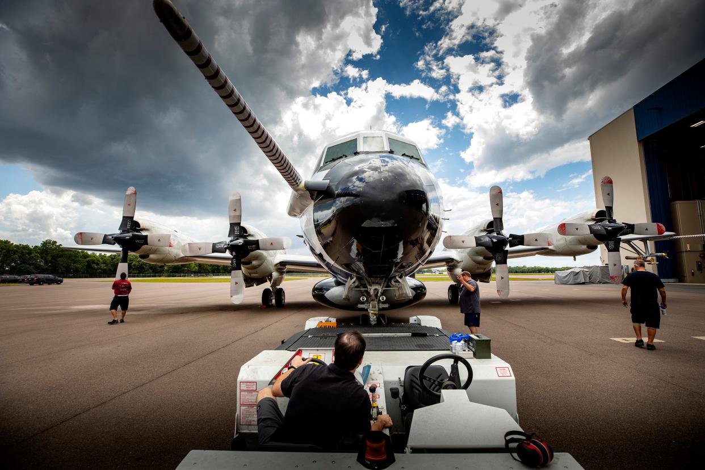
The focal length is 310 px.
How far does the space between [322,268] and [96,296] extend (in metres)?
22.8

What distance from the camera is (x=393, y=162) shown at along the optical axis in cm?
394

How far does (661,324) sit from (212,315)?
13722mm

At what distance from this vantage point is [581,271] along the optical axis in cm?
3244

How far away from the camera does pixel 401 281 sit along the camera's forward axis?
588 centimetres

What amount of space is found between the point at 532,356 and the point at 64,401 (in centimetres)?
674

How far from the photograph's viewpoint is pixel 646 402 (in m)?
3.47

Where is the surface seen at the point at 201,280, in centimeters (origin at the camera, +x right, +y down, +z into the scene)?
(-3340, 1000, 6975)

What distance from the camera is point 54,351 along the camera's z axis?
246 inches

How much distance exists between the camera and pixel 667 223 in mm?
25906

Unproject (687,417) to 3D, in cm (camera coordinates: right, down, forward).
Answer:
(329, 179, 309)

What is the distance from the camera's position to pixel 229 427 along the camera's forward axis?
3.05 m

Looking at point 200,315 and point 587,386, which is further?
point 200,315

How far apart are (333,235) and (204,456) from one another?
2650 millimetres

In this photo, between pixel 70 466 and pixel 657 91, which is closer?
pixel 70 466

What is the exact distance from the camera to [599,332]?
7434mm

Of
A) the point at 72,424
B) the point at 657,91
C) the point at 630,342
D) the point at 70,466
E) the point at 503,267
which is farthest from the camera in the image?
the point at 657,91

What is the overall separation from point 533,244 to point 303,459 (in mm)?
9306

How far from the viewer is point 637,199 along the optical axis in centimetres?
2678

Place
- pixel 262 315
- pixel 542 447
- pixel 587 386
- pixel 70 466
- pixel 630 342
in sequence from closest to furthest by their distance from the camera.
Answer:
1. pixel 542 447
2. pixel 70 466
3. pixel 587 386
4. pixel 630 342
5. pixel 262 315

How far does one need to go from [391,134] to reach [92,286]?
145 ft

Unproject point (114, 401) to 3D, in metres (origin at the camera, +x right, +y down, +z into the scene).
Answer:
(-2.83, 1.98, 3.75)

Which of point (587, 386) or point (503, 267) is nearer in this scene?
point (587, 386)
